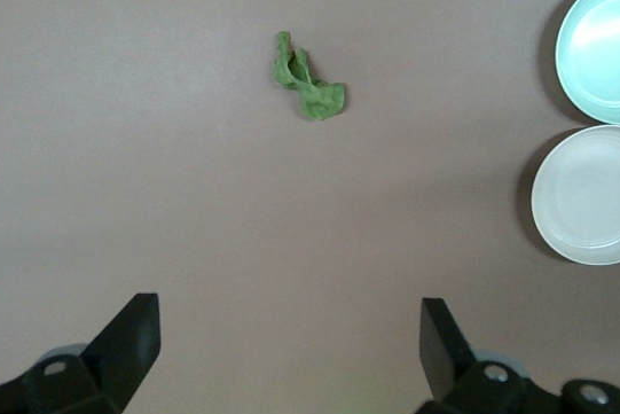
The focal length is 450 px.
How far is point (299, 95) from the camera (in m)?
0.618
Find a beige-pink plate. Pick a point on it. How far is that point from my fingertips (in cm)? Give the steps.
Where the fingertips would meet: pixel (290, 319), depth: about 16.4 cm
Beige-pink plate: pixel (604, 195), depth: about 62.0 cm
Ahead = object depth - fingertip depth = 62.0 - 16.4 = 45.6 cm
Right of the fingertips: about 41.3 cm
Down from the fingertips: about -0.1 cm
Distance = sqrt(ahead^2 + right^2 + down^2) = sqrt(45.6^2 + 41.3^2 + (-0.1)^2) = 61.5 cm
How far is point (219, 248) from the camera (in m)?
0.651
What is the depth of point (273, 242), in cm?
64.9
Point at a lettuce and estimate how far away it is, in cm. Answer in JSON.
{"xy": [322, 100], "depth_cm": 58.3}
